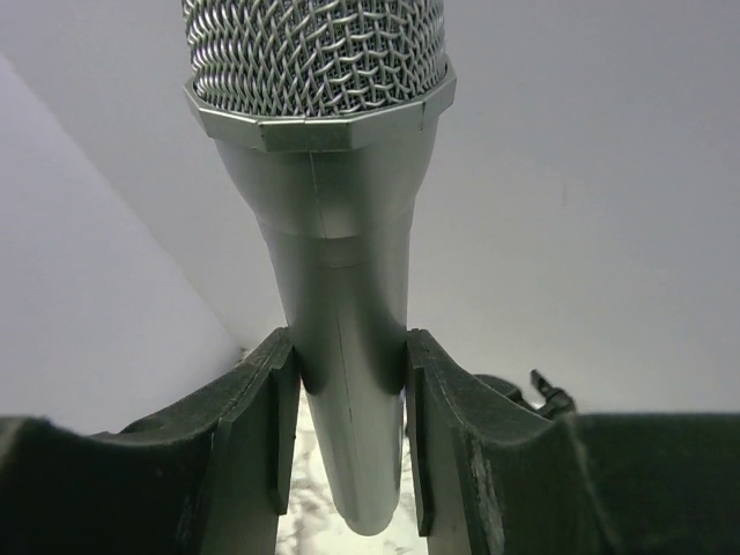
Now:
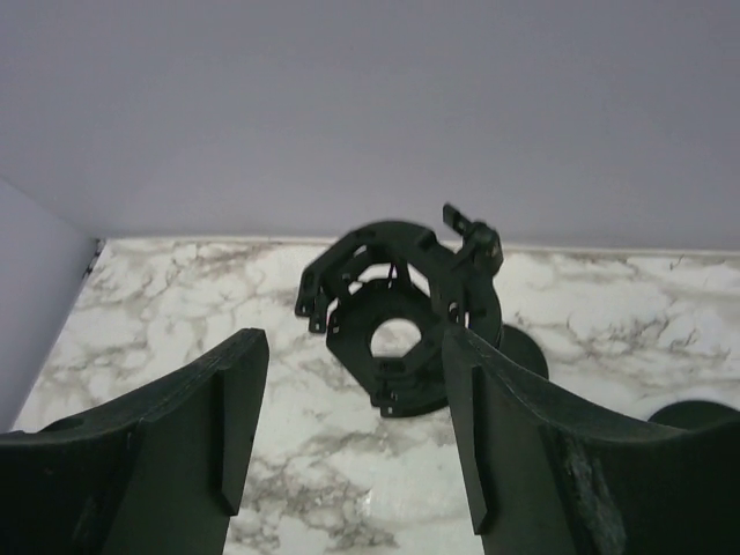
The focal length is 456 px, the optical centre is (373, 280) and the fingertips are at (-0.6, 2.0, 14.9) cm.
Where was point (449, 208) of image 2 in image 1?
[535, 374]
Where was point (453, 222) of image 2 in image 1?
[538, 386]
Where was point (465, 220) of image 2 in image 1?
[548, 385]
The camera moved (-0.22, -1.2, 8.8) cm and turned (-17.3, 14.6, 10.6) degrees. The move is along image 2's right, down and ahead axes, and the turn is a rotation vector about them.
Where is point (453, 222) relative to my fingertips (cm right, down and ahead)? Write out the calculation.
Match in image 1: (538, 386)
Lens distortion: too large to triangulate
Depth ≈ 25.7 cm
Right of the camera = (x − centre x) × depth ÷ focal length = (453 − 373) × 25.7 ÷ 456 = 4.5 cm
Down from the camera = (y − centre y) × depth ÷ focal length = (222 − 280) × 25.7 ÷ 456 = -3.3 cm
From the fingertips = (right, down, depth) − fingertips = (4.5, -3.3, 25.7) − (-0.6, 2.0, 14.9) = (5.1, -5.3, 10.8) cm
Between the fingers? no
